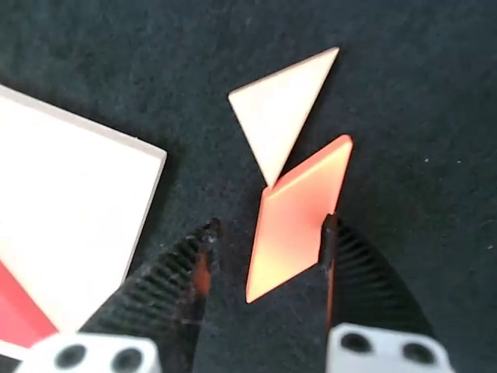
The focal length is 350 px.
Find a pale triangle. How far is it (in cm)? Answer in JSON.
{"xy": [279, 113], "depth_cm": 11.7}
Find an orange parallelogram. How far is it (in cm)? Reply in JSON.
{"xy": [299, 217], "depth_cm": 13.2}
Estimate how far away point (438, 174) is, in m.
0.133
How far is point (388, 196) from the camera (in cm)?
13.6
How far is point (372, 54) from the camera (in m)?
0.115
